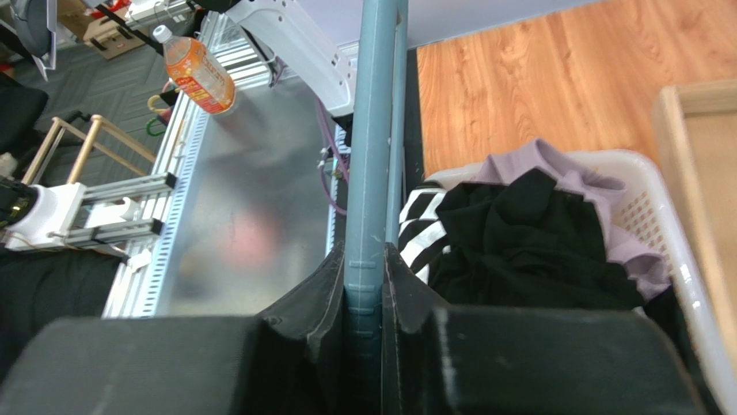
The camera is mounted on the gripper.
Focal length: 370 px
Input: Does the bottle have a width larger than 5 cm? True or false?
Output: true
Input: Which of the white basket and the bottle is at the greater distance from the camera? Tell me briefly.
Output: It would be the bottle.
